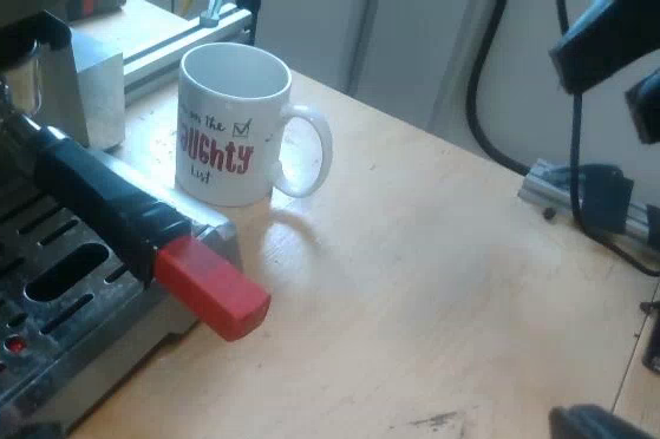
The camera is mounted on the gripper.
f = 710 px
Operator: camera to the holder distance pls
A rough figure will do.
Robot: The range from the camera to the holder is 30 cm.
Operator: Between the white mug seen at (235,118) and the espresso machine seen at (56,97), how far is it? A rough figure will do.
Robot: The vector from the espresso machine to the white mug has a length of 12 cm.
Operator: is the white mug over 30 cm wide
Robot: No
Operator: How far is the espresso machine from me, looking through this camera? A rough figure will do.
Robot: Measured from the camera, the espresso machine is 45 cm away.
